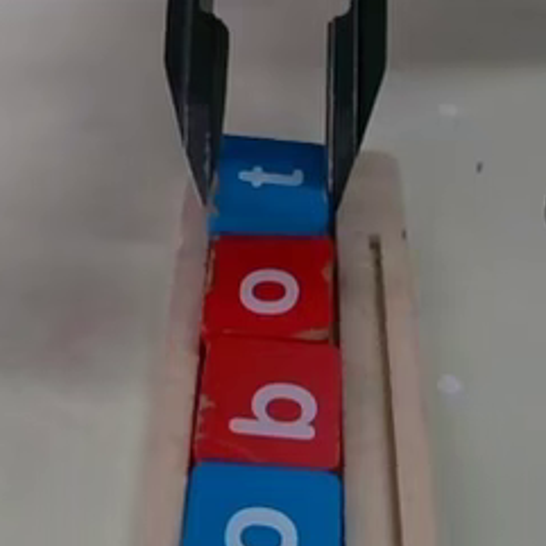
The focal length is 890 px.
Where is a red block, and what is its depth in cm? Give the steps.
Location: (268, 411)
Opposite edges: (201, 398), (341, 408)
Size in pixels = √((341 − 201)² + (408 − 398)²) = 140 px
Real size ≈ 3.1 cm
Distance = focal length × real size / size in pixels = 890 × 3.1 / 140 = 19.7 cm
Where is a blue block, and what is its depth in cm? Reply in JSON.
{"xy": [263, 524], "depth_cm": 17.9}
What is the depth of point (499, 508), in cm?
18.3
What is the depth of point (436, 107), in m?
0.267
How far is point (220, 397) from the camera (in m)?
0.200
